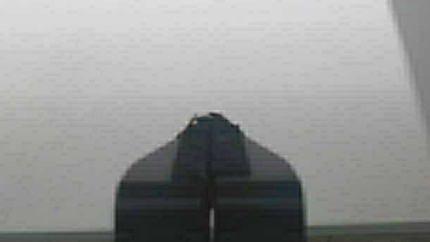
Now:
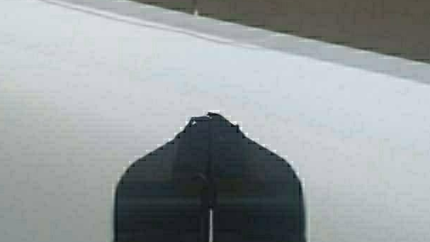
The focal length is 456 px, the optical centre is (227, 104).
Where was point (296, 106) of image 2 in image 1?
[113, 17]
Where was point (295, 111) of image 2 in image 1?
[112, 22]
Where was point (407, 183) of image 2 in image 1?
[223, 47]
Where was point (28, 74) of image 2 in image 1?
out of view
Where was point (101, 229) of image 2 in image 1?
out of view
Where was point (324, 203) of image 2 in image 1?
[158, 83]
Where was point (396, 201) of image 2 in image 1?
[217, 63]
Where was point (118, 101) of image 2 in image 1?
out of view
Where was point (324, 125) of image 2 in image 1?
[142, 26]
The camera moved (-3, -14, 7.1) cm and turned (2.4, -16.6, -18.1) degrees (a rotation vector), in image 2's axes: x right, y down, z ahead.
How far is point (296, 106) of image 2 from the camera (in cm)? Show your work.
Same point in image 1: (113, 17)
Lens distortion: small
With the camera's turn undone = (113, 17) rotated by (-2.4, 16.6, 18.1) degrees = (274, 28)
Disparity in y = 28 − 106 = -78 px
Pixels from centre = 28 − 104 = -76 px
Depth = (focal length × move down − pixels from centre × move ahead) ÷ disparity = (456 × (-14) − (-76) × 7.1) ÷ (-78) = (-6384 − (-539.6)) ÷ (-78) = -5844.4 ÷ (-78) = 74.9 cm
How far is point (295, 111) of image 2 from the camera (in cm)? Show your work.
Same point in image 1: (112, 22)
Lens distortion: small
With the camera's turn undone = (112, 22) rotated by (-2.4, 16.6, 18.1) degrees = (272, 33)
Disparity in y = 33 − 111 = -78 px
Pixels from centre = 33 − 104 = -71 px
Depth = (focal length × move down − pixels from centre × move ahead) ÷ disparity = (456 × (-14) − (-71) × 7.1) ÷ (-78) = (-6384 − (-504.1)) ÷ (-78) = -5879.9 ÷ (-78) = 75.4 cm
